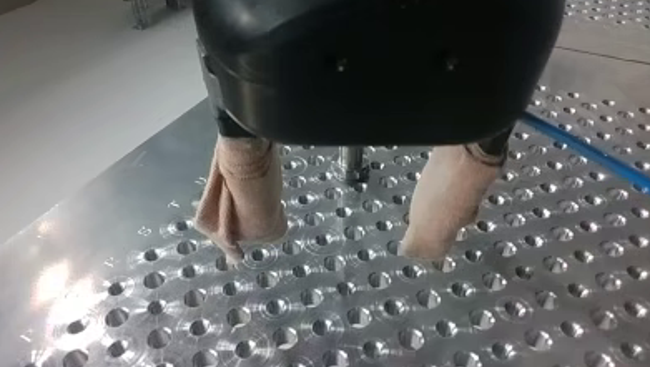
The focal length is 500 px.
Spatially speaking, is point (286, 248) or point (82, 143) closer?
point (286, 248)

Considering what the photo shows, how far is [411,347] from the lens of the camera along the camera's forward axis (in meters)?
0.177

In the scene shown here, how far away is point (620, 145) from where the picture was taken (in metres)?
0.271

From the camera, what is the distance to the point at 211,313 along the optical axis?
7.43 inches

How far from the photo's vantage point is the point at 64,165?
4.567 feet

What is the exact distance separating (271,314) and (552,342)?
0.101 metres

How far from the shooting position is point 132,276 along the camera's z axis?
0.202 metres

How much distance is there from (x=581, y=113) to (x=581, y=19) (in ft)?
0.501

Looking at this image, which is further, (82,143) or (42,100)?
(42,100)

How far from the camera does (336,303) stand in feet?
0.629

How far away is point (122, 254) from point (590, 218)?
0.205 metres

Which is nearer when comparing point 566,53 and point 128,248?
point 128,248

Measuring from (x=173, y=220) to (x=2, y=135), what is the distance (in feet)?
5.133

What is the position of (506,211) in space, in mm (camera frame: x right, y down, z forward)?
(83, 13, 231)

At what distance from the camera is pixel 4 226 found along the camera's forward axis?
1.199m

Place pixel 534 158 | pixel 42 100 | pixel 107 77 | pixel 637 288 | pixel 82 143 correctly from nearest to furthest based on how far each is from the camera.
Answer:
1. pixel 637 288
2. pixel 534 158
3. pixel 82 143
4. pixel 42 100
5. pixel 107 77

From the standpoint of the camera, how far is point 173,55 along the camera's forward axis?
1900 mm

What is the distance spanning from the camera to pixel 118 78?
1770mm

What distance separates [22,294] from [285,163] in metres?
0.129

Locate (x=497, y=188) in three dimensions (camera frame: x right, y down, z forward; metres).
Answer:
(0.083, 0.002, 0.244)

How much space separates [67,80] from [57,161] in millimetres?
496

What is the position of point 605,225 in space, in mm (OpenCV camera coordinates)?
(124, 18, 224)

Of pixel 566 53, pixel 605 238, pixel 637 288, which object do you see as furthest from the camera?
pixel 566 53
